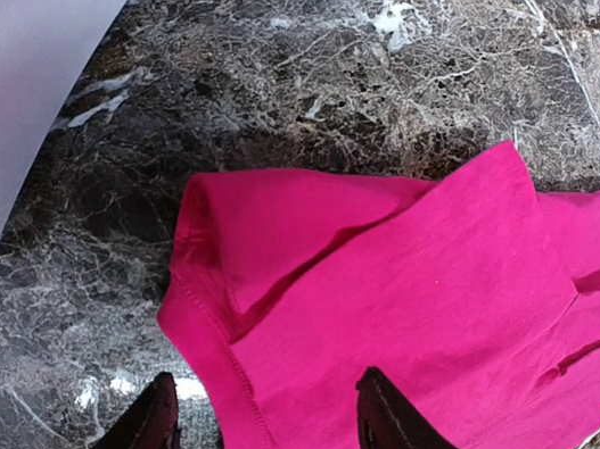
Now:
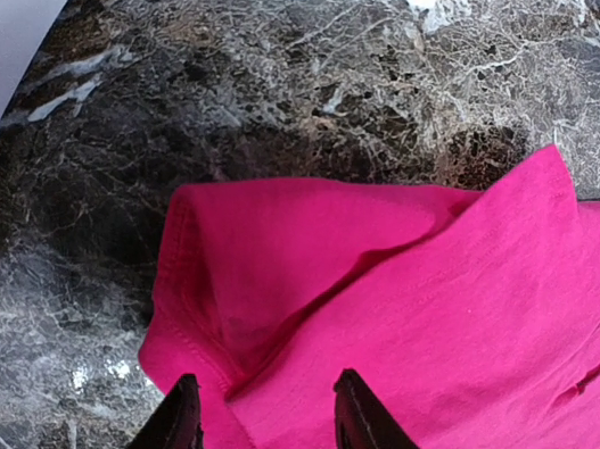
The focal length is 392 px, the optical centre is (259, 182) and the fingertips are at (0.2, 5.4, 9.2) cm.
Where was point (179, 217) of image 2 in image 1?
[191, 201]
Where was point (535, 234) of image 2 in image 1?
[495, 217]
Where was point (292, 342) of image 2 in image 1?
[282, 301]
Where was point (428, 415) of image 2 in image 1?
[409, 380]
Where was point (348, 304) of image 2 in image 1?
[329, 271]
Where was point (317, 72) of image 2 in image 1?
[299, 86]
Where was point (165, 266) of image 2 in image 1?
[180, 242]
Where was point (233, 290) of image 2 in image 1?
[235, 252]
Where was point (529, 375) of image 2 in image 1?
[503, 347]
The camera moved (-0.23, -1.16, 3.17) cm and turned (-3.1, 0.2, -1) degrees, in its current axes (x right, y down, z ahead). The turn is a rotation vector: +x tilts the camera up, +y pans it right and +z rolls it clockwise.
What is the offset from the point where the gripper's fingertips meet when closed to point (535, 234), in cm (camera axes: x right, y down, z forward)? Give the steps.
Match in image 1: (495, 217)
Lens distortion: too large to triangulate
Depth by eye ~ 13.2 cm
Right of the camera ~ 11.3 cm
Down from the camera ~ 2.2 cm
From the fingertips = (right, down, depth) - fingertips = (11.3, 2.2, 13.2) - (0.2, 5.4, 9.2) = (11.1, -3.2, 4.0) cm
Would closing now pinch that exact spot? no
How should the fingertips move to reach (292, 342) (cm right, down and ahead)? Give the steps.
Match in image 1: (282, 301)
Lens distortion: too large to triangulate
Depth by eye ~ 10.5 cm
Right of the camera ~ 0.9 cm
Down from the camera ~ 4.6 cm
From the fingertips = (right, down, depth) - fingertips = (0.9, 4.6, 10.5) - (0.2, 5.4, 9.2) = (0.7, -0.8, 1.3) cm
Would closing now pinch that exact spot? maybe
